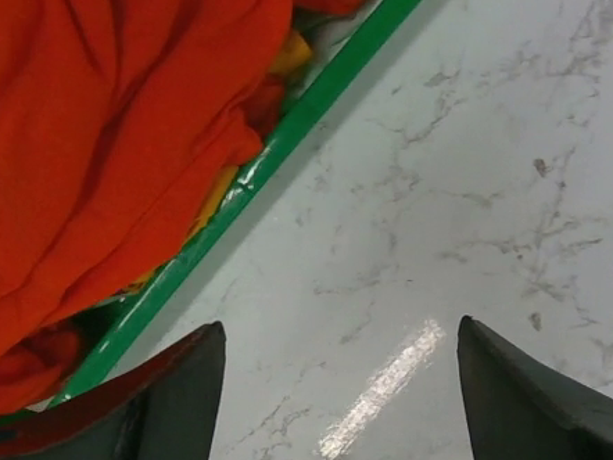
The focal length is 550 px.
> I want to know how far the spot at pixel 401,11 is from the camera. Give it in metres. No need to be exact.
around 0.22 metres
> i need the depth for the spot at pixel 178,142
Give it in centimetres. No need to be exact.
around 20 centimetres
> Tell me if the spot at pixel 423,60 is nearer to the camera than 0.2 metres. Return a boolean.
false
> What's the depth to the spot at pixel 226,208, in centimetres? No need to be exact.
around 23 centimetres
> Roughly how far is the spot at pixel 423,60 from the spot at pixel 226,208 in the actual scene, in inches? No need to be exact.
around 5 inches
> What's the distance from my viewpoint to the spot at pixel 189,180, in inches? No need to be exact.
around 8 inches
